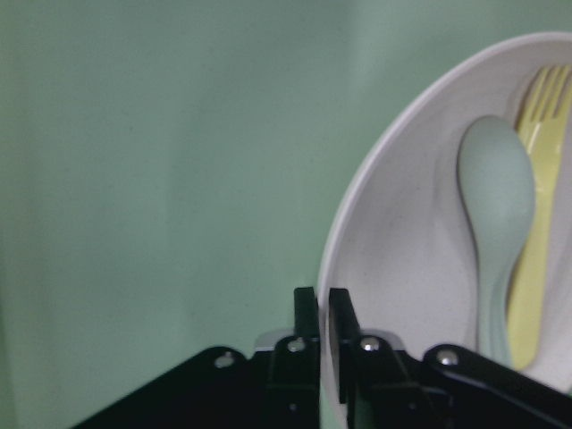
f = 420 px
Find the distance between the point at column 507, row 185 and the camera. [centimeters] Close to 18.2 centimeters.
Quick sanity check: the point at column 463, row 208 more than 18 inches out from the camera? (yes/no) No
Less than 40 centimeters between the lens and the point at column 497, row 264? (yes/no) Yes
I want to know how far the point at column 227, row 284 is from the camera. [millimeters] Looks like 162 millimeters.
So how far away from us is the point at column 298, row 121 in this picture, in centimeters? Around 16.3 centimeters.
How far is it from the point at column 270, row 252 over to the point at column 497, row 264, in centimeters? It's about 11.4 centimeters.
